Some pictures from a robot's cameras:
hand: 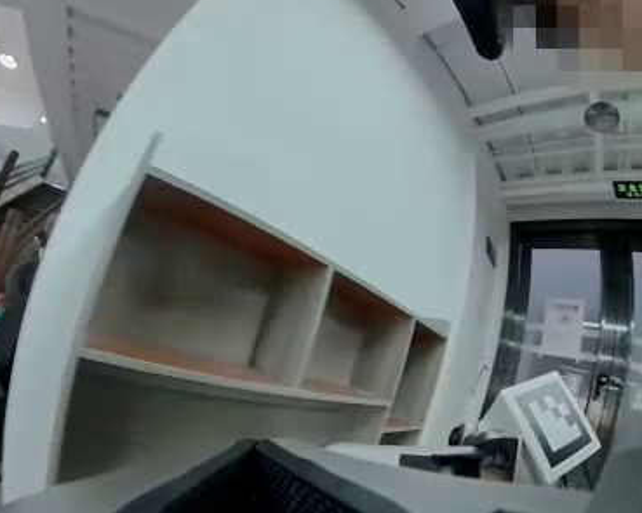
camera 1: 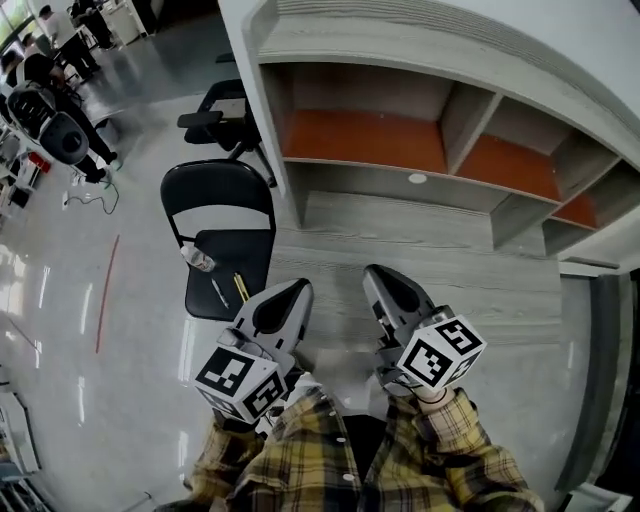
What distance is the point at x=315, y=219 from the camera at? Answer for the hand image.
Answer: 24.1 in
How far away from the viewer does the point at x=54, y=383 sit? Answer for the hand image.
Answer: 8.8 in
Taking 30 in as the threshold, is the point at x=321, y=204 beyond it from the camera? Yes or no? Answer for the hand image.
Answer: no
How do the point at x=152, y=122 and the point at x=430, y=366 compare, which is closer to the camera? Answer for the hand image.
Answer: the point at x=152, y=122
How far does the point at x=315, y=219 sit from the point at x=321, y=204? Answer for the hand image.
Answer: 1.7 in
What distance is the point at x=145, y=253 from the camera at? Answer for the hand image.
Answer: 13.8 in
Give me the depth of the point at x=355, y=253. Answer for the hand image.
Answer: 27.7 in
